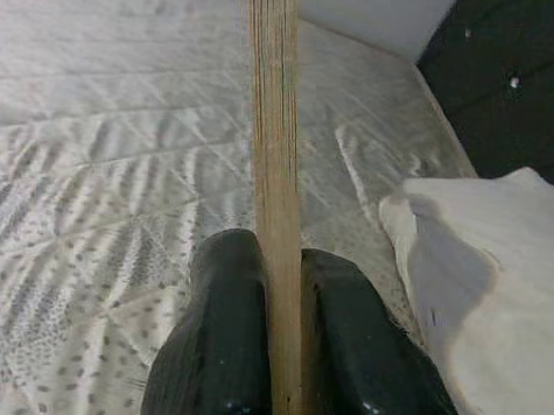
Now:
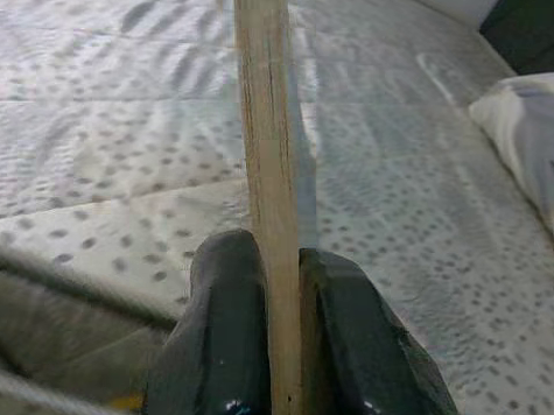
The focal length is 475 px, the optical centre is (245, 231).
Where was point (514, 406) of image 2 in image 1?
out of view
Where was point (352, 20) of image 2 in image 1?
hidden
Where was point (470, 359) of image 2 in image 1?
out of view
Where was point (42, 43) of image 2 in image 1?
out of view
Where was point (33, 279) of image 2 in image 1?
out of view
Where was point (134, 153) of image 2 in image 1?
out of view
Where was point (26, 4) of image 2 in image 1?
out of view
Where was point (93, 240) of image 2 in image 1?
out of view
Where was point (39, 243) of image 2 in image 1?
out of view
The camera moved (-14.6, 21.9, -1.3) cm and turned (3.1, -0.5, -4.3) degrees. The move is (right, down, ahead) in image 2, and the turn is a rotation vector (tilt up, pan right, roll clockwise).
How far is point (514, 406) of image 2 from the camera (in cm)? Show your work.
In image 1: out of view, so can't triangulate
Depth ≈ 31.0 cm
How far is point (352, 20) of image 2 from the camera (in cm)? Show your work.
In image 1: hidden, so can't triangulate
Depth ≈ 89.3 cm
